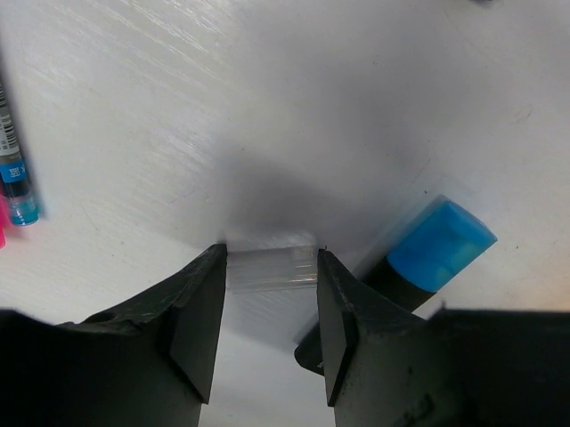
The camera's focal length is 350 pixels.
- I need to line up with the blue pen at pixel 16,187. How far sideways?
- left by 9.5 cm
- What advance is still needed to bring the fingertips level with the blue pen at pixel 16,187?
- 0.8 cm
